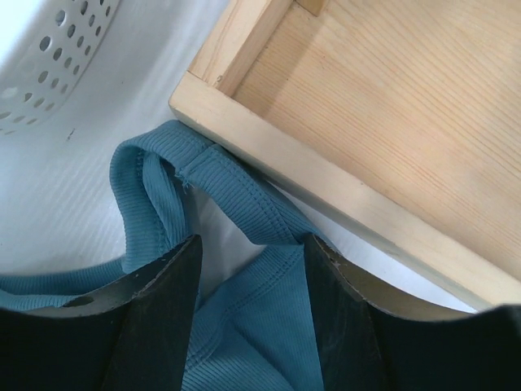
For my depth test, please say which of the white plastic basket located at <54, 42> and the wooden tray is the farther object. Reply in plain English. Ranking the white plastic basket located at <54, 42> and the wooden tray by depth, the farther comes out as the wooden tray.
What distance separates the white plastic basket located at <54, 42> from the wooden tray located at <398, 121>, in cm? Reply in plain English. The estimated distance from the wooden tray located at <398, 121> to the white plastic basket located at <54, 42> is 17 centimeters.
